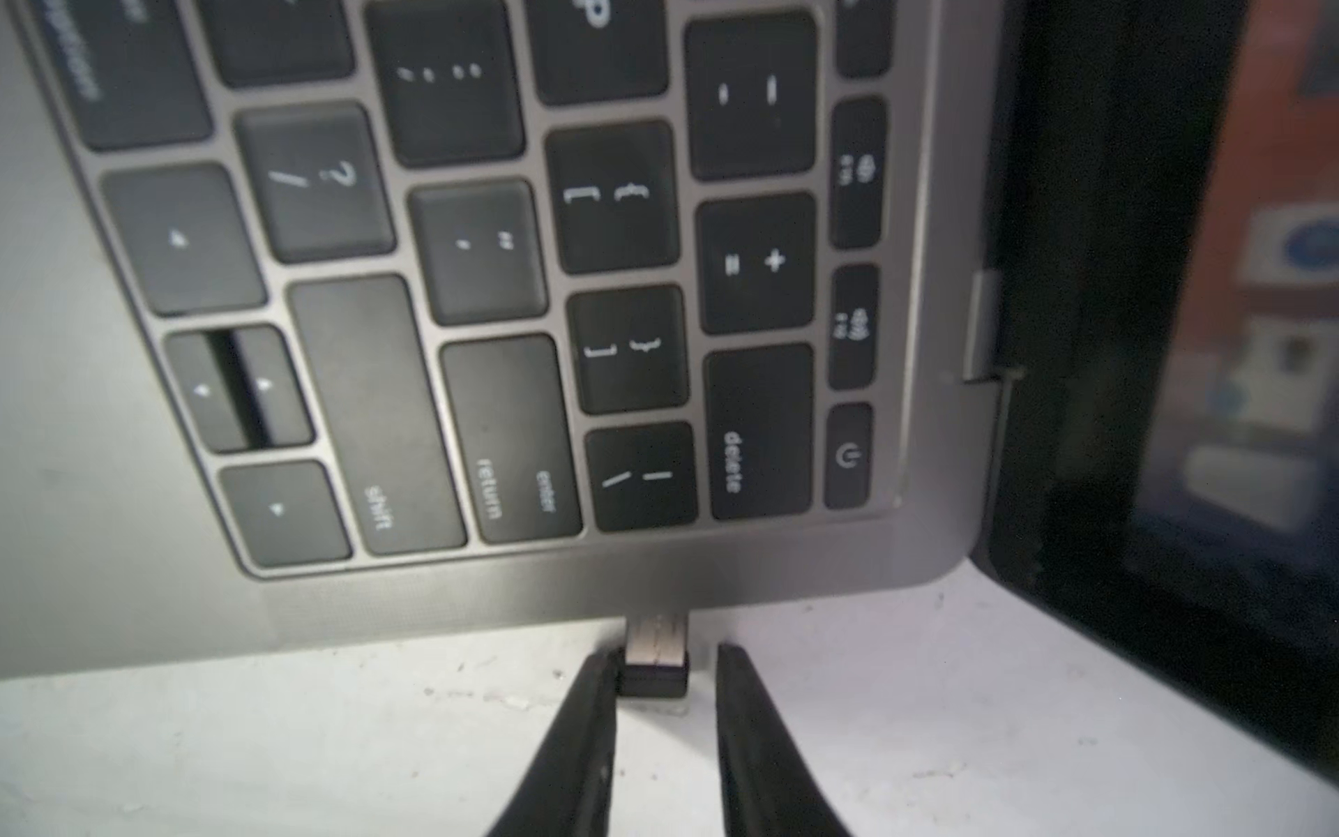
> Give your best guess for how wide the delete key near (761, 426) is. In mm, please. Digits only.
17
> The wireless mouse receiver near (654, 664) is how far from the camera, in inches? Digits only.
3.7
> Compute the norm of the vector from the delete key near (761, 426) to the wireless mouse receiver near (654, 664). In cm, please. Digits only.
5.1
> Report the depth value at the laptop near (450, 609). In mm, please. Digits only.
86
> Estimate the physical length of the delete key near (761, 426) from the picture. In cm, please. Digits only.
2.8
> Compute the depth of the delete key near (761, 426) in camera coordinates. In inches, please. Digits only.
3.0
